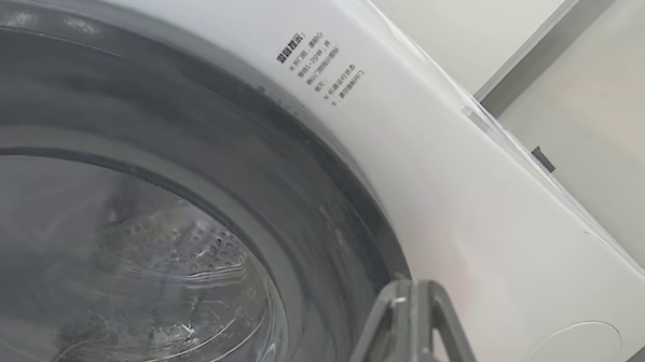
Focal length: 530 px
1. Is it the surface at (85, 12) or the surface at (529, 100) that's farther from the camera?
The surface at (529, 100).
2. Which one is more distant from the lens: the surface at (220, 58) or the surface at (503, 203)?
The surface at (503, 203).
3. What's the range from the camera to the surface at (26, 307) in centimeters?
48.1 cm.
4. What is the distance between the camera and the surface at (208, 55) in centimeters?
34.6 cm.
5. Depth to the surface at (416, 83), please. Measure in centimeters.
37.1 cm.
